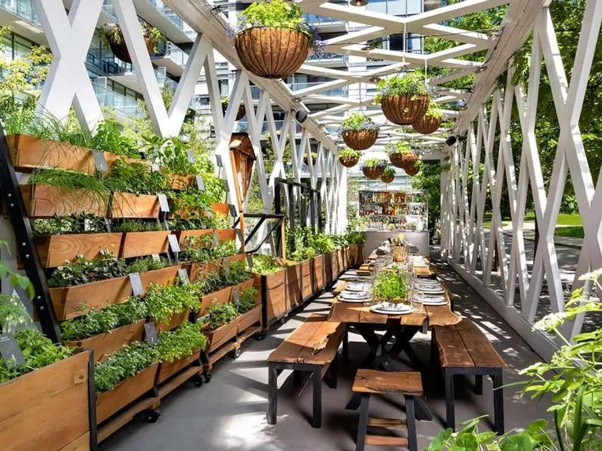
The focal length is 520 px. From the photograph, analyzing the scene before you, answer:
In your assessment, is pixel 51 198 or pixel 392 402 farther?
pixel 392 402

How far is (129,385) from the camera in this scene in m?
3.27

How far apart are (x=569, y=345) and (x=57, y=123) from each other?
9.84ft

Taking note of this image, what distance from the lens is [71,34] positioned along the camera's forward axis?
11.7 ft

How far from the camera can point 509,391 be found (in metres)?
4.18

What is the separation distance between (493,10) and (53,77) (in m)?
8.86

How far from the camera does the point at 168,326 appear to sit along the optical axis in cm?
381

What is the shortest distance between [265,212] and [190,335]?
4654mm

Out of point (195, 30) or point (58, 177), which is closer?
point (58, 177)

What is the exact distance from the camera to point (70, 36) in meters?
3.55

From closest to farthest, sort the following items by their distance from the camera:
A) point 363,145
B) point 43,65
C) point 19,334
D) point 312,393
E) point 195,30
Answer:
1. point 19,334
2. point 312,393
3. point 195,30
4. point 363,145
5. point 43,65

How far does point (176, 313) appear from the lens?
3.89 meters

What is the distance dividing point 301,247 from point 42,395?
24.5ft

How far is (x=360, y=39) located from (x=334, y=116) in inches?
273

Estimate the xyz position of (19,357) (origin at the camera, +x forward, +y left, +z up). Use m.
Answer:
(2.31, 1.25, -0.59)

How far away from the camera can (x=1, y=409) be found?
79.7 inches

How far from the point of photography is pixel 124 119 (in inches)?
648

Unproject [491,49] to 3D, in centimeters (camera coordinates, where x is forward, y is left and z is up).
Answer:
(725, -265, 244)

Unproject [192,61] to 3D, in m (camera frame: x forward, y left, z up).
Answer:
(5.51, 1.15, 1.74)

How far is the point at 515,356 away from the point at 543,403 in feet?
4.65

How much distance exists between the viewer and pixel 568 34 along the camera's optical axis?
18.4 ft

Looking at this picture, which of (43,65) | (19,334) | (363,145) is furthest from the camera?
(43,65)

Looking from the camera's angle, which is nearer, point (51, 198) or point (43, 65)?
point (51, 198)
